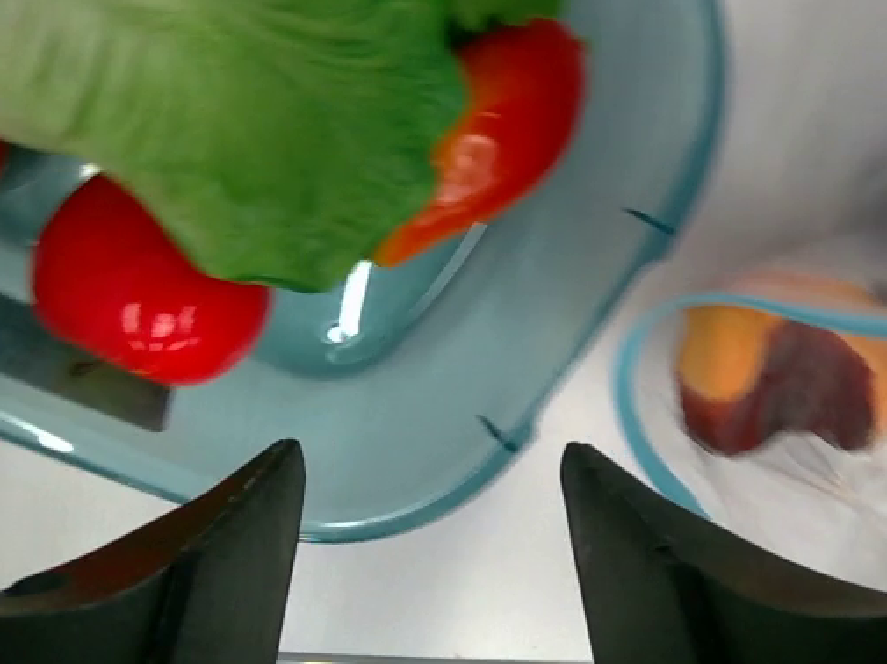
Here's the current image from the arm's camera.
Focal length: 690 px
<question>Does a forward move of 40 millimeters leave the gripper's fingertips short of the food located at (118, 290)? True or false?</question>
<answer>true</answer>
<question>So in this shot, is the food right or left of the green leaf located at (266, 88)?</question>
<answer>left</answer>
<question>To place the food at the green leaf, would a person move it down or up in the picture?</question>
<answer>up</answer>
